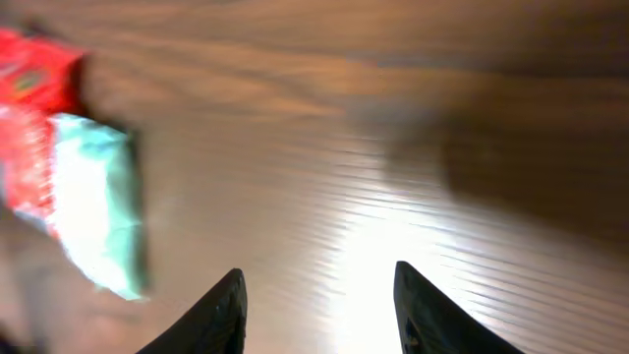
(1) How much reach is still needed along the approach axis to get level with the teal packet at (99,207) (centimeters)?
Solution: approx. 10.7 cm
(2) Compared with the jaws, is the teal packet at (99,207) on the left or the right?
Solution: left
